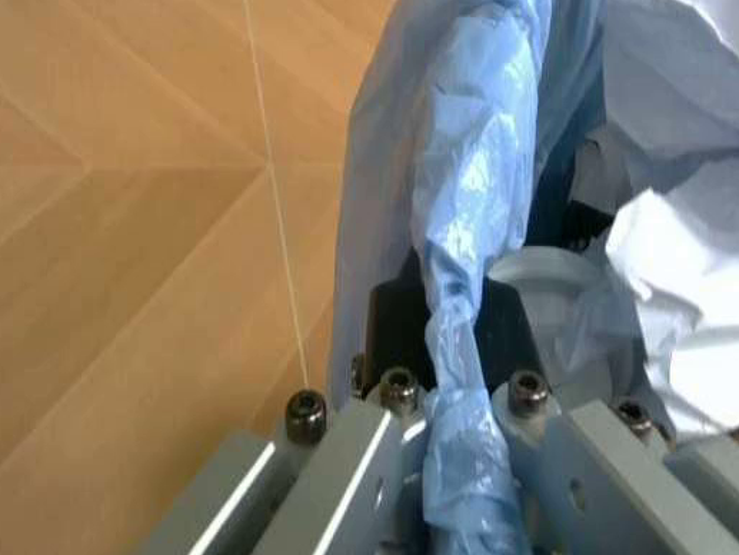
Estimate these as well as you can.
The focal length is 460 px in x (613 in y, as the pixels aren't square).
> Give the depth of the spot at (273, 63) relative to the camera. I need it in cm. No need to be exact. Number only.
65
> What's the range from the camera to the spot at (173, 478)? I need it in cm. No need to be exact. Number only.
41
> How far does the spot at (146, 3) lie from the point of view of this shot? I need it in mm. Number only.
640
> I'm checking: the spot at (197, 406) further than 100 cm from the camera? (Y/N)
N
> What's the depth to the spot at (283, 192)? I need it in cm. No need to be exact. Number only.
56
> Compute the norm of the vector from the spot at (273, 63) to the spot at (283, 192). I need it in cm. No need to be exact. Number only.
18
